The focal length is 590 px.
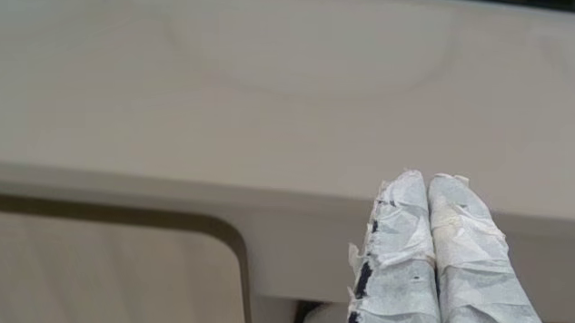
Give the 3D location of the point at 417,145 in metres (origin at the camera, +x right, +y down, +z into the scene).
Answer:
(0.078, -0.010, 0.346)

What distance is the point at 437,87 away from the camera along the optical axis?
1.311 ft

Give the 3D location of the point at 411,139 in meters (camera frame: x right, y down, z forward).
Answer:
(0.075, -0.014, 0.351)

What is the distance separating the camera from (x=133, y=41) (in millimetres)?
445

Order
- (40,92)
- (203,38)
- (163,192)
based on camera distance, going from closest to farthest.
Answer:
1. (163,192)
2. (40,92)
3. (203,38)

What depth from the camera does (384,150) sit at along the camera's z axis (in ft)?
1.119

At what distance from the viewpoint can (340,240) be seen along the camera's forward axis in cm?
33.5

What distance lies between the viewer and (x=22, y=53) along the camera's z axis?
0.430 meters

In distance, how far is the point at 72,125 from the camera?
362 mm

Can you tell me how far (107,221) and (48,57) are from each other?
0.137 meters

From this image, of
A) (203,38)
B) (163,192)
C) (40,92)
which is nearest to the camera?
(163,192)

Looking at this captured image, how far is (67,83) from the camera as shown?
39.9 centimetres

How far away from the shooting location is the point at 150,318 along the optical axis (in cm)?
39.7

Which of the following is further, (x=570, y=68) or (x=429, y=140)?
(x=570, y=68)

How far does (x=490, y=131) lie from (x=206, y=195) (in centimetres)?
17.7

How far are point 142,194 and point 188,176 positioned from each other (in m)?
0.029

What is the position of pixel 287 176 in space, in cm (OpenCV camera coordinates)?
(0.2, 0.8, 32.3)

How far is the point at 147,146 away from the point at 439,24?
26.4cm

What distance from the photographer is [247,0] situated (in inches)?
19.84

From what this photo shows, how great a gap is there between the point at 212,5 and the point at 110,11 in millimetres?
75

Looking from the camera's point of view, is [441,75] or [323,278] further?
[441,75]

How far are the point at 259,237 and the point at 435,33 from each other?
231mm

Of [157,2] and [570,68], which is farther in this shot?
[157,2]
